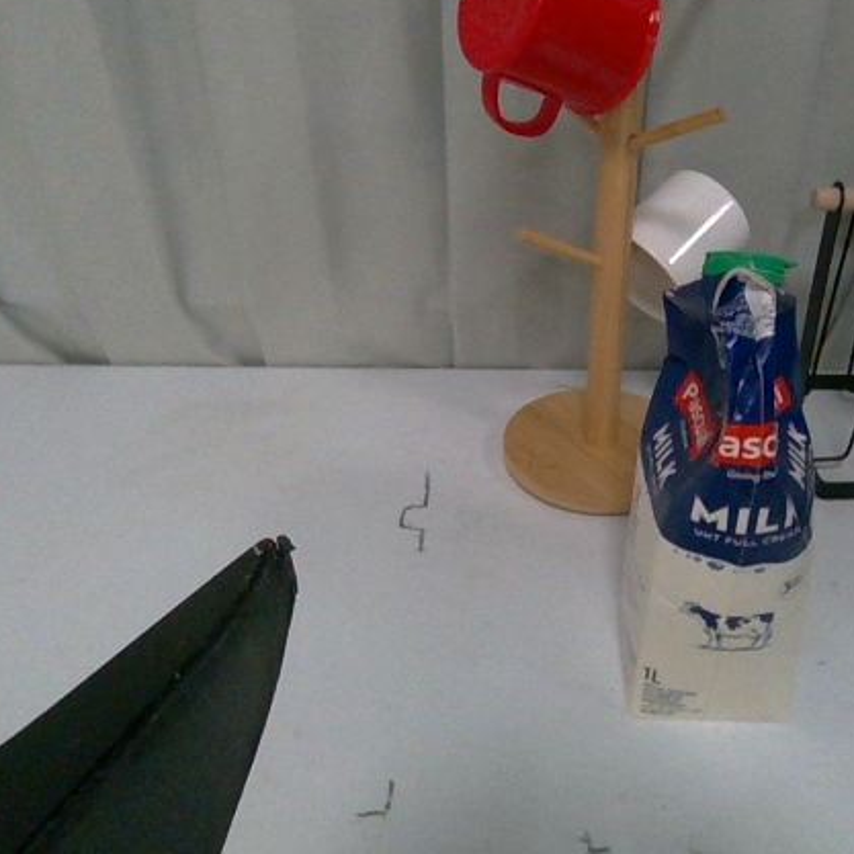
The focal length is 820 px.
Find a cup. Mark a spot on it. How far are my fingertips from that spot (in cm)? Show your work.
Where the fingertips would meet: pixel (610, 548), depth ≈ 10.2 cm
Cup: pixel (560, 19), depth ≈ 34.5 cm
Forward = object depth - fingertip depth = 34.5 - 10.2 = 24.3 cm
Right of the fingertips ≈ 0.0 cm
Down from the fingertips ≈ -17.2 cm
Total distance = √(forward² + right² + down²) = √(24.3² + 0.0² + (-17.2)²) = 29.8 cm
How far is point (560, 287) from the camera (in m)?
0.57
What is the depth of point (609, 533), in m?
0.48
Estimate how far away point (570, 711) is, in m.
0.38
